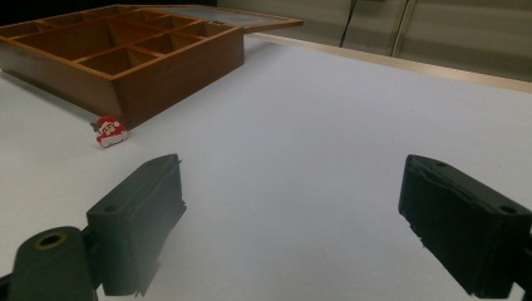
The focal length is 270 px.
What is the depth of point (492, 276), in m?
0.07
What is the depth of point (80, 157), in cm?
22.7
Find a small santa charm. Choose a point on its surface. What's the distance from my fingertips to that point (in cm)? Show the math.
Where the fingertips would meet: at (287, 166), depth ≈ 11.2 cm
Small santa charm: at (111, 132), depth ≈ 23.5 cm
Forward = object depth − fingertip depth = 23.5 − 11.2 = 12.3 cm
Right of the fingertips ≈ -14.3 cm
Down from the fingertips ≈ -2.2 cm
Straight-line distance = √(forward² + right² + down²) = √(12.3² + (-14.3)² + (-2.2)²) = 19.0 cm
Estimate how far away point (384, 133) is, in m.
0.25
